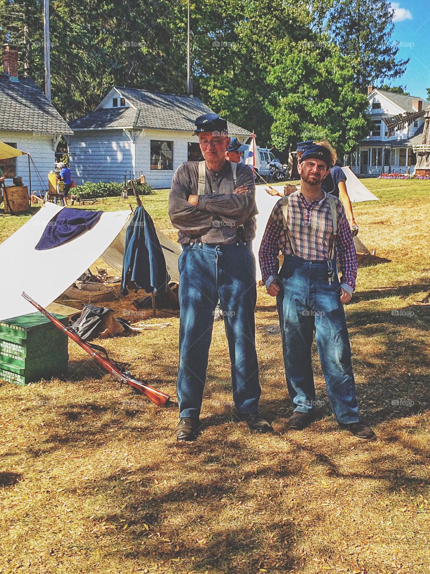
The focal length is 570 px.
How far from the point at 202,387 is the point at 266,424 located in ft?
1.80

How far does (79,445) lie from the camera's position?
409cm

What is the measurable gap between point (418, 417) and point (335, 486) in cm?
132

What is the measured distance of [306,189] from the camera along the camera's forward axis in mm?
3977

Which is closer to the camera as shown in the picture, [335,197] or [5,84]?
[335,197]

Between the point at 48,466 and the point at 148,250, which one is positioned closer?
the point at 48,466

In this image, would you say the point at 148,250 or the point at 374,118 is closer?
the point at 148,250

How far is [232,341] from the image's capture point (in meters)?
4.07

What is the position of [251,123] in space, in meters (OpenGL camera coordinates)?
(2.58, 11.39, -39.78)

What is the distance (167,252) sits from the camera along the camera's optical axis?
8.77 metres

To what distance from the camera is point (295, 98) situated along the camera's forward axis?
124ft

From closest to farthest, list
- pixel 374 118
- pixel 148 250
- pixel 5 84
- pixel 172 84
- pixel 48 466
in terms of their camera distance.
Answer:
pixel 48 466
pixel 148 250
pixel 5 84
pixel 172 84
pixel 374 118

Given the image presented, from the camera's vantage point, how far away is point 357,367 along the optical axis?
5.72m

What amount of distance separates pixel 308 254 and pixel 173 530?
1985 millimetres

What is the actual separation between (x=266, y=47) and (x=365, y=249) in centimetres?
3474

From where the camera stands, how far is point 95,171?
30.5 metres

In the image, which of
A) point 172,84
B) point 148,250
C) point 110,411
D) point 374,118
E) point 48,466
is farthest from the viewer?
point 374,118

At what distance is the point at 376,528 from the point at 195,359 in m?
1.60

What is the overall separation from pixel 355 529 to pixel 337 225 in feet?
6.48

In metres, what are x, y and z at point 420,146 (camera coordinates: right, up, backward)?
(13.46, 9.20, -37.28)

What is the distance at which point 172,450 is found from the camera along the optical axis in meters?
3.98

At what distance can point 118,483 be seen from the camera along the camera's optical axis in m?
3.58

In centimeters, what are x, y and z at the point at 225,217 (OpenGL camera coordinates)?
(8, 47, -389)
